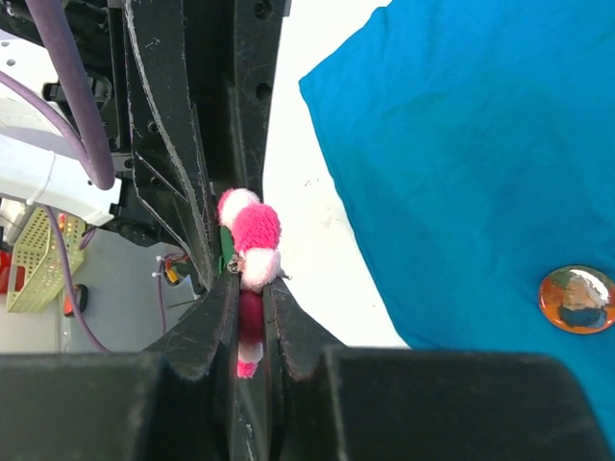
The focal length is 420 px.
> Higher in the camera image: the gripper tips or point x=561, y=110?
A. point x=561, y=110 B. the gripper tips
A. point x=561, y=110
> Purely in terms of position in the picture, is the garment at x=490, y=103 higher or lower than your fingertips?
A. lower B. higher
B. higher
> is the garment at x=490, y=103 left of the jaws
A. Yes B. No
B. No
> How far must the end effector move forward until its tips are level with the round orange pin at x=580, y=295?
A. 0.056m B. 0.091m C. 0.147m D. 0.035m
A. 0.056m
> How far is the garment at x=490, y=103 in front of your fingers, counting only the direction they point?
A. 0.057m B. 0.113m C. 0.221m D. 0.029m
C. 0.221m
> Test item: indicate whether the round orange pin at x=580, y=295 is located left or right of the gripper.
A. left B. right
B. right
